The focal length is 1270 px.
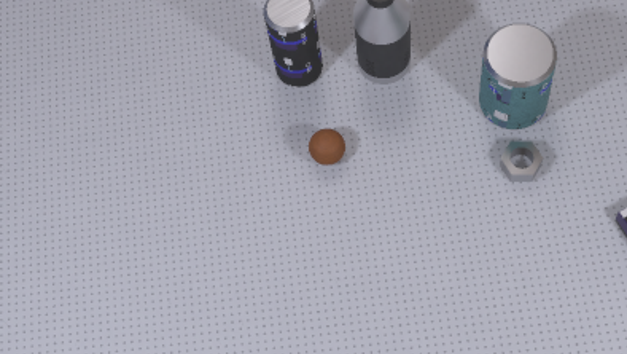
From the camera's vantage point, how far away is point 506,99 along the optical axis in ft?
4.313

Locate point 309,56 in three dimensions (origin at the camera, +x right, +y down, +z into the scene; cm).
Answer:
(-0.4, -12.9, 136.1)

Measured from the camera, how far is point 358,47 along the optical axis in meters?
1.366

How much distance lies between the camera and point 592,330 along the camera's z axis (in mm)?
1291

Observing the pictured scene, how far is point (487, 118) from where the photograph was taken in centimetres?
138.4

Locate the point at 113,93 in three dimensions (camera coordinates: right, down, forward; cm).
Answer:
(-22.7, -9.5, 143.6)

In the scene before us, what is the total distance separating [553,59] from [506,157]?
0.394ft

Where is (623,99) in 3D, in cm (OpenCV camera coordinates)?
(33.5, -8.4, 138.6)

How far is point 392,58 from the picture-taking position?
136.0 centimetres

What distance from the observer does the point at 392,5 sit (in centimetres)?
129.7

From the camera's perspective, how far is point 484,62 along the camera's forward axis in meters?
1.297

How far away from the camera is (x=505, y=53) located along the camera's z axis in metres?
1.295

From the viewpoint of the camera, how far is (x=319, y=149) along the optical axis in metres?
1.351
